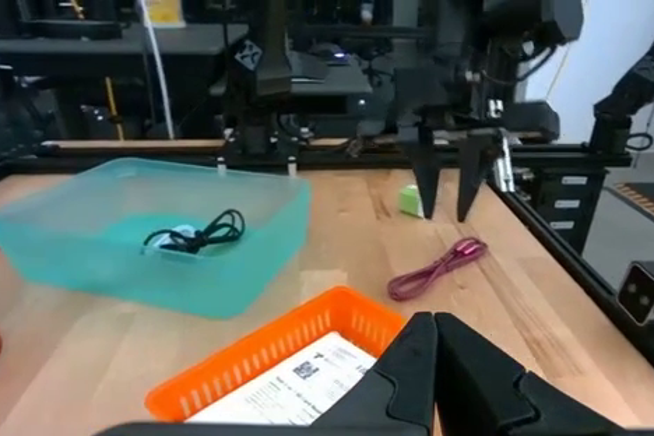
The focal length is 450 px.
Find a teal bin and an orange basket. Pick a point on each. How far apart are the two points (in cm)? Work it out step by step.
Teal bin: at (91, 249), depth ≈ 38.1 cm
Orange basket: at (343, 313), depth ≈ 33.7 cm
Gap across the image ≈ 22.3 cm
Depth gap = 38.1 − 33.7 = 4.4 cm
Straight-line distance = √(gap across the image² + depth gap²) = √(22.3² + 4.4²) = 22.7 cm
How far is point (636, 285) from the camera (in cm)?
39.2
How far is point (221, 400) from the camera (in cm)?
27.0
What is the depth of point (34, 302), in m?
0.40
